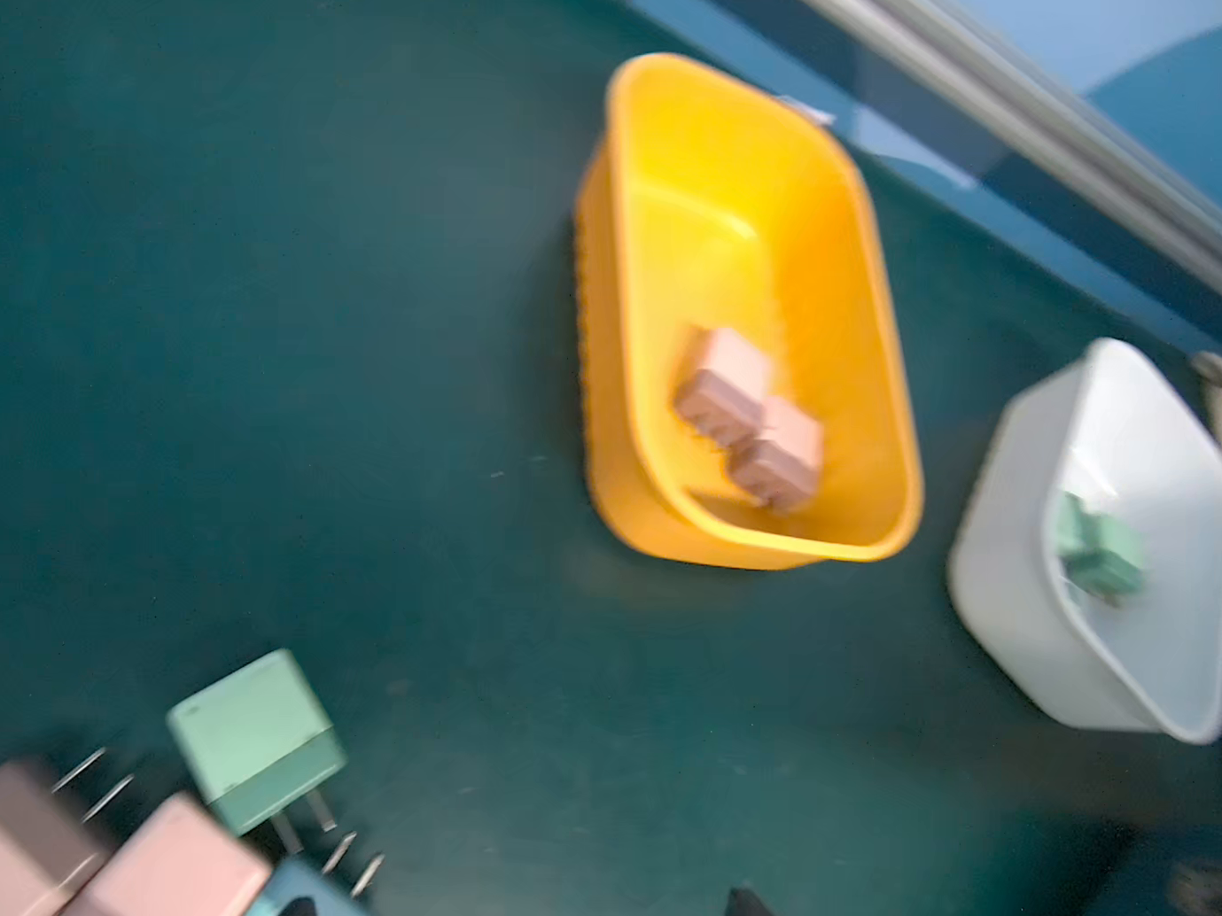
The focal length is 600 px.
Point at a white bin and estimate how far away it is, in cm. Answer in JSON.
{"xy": [1103, 671], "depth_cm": 32.7}
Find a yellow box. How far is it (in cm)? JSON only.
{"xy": [725, 221], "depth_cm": 37.3}
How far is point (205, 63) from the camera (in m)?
0.28
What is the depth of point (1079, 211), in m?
0.49
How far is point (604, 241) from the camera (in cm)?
27.5
